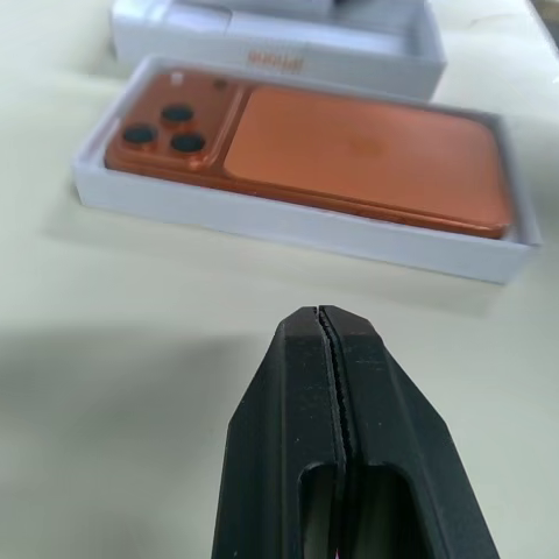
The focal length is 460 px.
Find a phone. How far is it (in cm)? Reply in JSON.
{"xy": [376, 160], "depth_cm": 18.3}
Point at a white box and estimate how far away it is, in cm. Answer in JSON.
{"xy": [376, 32], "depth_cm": 31.8}
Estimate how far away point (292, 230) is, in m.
0.176
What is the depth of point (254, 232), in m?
0.182
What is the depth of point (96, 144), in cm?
19.1
